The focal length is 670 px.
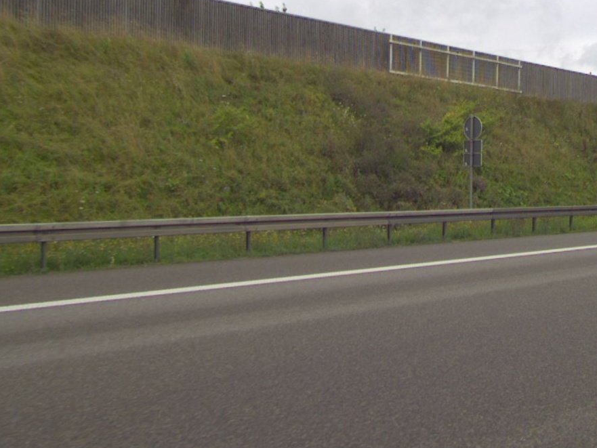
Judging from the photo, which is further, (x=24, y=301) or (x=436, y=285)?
(x=436, y=285)

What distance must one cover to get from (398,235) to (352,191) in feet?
13.4

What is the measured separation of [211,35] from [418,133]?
29.9 ft

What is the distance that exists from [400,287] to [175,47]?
17.8m

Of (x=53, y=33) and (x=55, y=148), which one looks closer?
(x=55, y=148)

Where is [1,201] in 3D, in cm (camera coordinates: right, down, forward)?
(-647, -50, 1557)

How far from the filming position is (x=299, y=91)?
25200 mm

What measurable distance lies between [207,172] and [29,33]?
300 inches

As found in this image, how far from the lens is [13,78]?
19.3m

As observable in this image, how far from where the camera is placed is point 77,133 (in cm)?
1835

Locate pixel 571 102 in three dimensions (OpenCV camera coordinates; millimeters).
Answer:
(16199, -6937, 38142)

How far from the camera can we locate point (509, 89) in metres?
34.9

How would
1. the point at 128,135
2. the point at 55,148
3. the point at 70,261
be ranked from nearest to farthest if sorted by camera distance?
the point at 70,261 → the point at 55,148 → the point at 128,135

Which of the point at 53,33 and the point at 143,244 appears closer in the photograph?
the point at 143,244

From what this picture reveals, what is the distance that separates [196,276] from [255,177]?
956cm

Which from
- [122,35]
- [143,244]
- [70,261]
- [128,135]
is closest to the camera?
[70,261]

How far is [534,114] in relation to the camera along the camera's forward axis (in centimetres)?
3368

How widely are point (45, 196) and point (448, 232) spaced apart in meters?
9.83

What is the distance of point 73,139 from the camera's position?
18076mm

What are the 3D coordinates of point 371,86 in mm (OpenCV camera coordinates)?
(3194, -5722, 28607)

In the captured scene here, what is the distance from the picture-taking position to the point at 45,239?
1204 centimetres

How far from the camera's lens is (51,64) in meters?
20.7

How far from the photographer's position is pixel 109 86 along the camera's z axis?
20.9m
